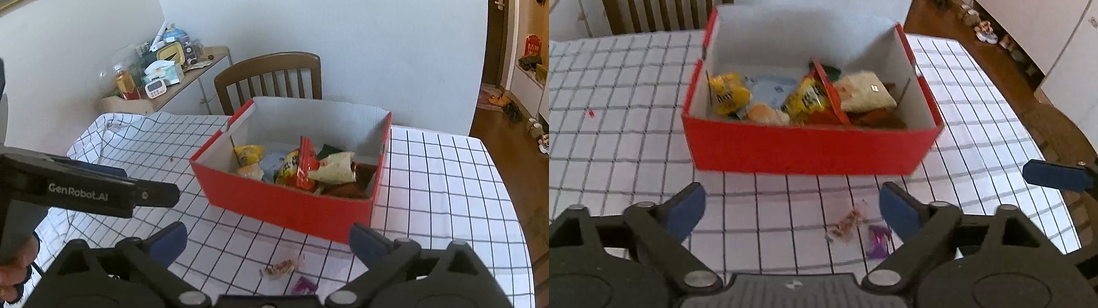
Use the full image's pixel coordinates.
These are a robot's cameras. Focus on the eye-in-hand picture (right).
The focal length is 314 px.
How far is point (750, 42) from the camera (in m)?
0.47
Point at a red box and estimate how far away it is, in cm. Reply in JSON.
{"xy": [809, 149], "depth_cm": 32.3}
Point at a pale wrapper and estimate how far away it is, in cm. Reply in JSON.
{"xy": [865, 94], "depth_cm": 36.9}
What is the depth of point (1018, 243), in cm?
7.0
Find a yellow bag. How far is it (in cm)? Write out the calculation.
Location: (729, 92)
Edge pixels: (728, 73), (733, 115)
Size in the image = sqrt((733 - 728)^2 + (115 - 73)^2) = 42 px
Physical size ≈ 5.7 cm
Depth = focal length * physical size / size in the image = 314 * 5.7 / 42 = 42.6 cm
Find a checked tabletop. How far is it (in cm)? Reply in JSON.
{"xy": [587, 134], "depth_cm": 37.7}
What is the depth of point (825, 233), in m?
0.33
